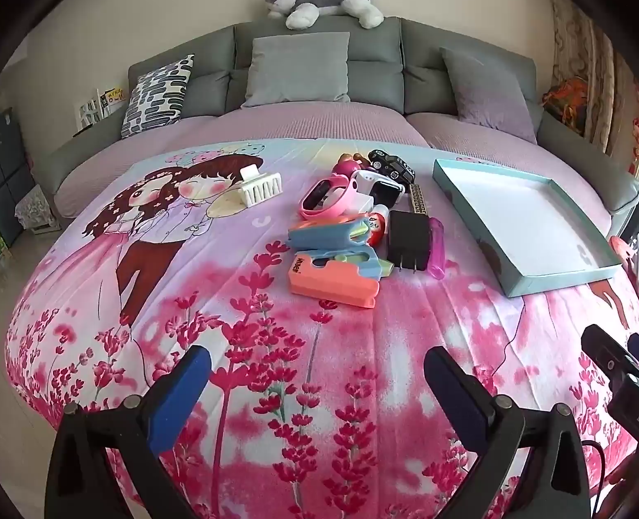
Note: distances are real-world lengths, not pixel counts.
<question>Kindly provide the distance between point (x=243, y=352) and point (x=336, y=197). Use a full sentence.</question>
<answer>The distance from point (x=243, y=352) to point (x=336, y=197) is 18.5 cm.</answer>
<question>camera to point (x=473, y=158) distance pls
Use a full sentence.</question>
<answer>Seen from the camera, point (x=473, y=158) lies at a depth of 42.8 cm.</answer>
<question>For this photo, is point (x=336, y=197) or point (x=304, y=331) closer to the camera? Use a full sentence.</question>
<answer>Of point (x=336, y=197) and point (x=304, y=331), the lower depth value goes to point (x=304, y=331).</answer>
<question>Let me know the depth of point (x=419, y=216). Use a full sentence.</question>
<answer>The scene depth at point (x=419, y=216) is 23.0 cm.</answer>
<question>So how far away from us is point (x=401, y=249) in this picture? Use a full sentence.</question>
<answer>Point (x=401, y=249) appears at a camera distance of 20.8 cm.</answer>
